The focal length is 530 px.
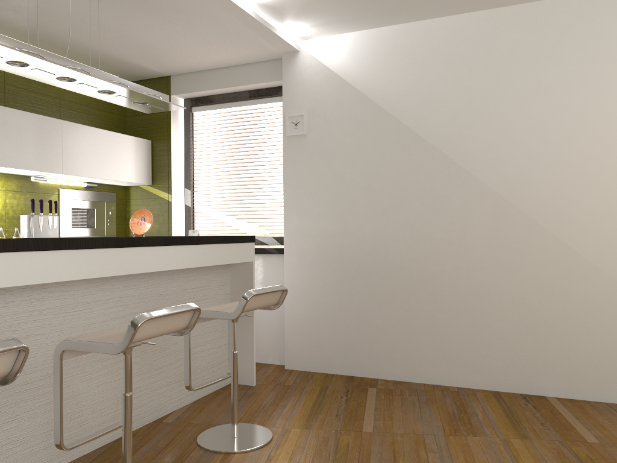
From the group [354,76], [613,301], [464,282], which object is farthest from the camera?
[354,76]

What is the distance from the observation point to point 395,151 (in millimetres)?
4134

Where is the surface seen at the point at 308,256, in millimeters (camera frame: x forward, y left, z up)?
(4433, 2, -207)

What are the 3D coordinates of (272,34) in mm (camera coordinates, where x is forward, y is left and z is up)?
(4070, 278, 1503)

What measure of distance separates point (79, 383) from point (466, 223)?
2.75 meters

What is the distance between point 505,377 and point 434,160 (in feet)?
5.41

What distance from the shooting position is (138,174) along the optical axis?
16.5 feet

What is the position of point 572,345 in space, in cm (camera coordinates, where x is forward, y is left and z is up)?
(365, -180, -78)

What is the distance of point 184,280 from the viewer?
3581 mm

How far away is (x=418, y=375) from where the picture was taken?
4.07 metres

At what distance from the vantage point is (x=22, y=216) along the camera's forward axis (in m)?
4.17

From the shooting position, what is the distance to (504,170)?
150 inches

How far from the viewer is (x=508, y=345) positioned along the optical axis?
3807 millimetres

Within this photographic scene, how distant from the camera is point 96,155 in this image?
179 inches

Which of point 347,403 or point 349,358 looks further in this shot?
point 349,358

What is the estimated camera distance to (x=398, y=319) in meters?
4.13

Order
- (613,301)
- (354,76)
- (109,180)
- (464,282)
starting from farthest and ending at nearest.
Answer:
(109,180), (354,76), (464,282), (613,301)

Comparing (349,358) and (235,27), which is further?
(349,358)

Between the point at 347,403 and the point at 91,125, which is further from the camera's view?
the point at 91,125

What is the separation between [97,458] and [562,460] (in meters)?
2.35

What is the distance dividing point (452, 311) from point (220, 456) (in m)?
2.03

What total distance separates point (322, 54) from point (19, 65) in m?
2.40

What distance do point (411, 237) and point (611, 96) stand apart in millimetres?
1637
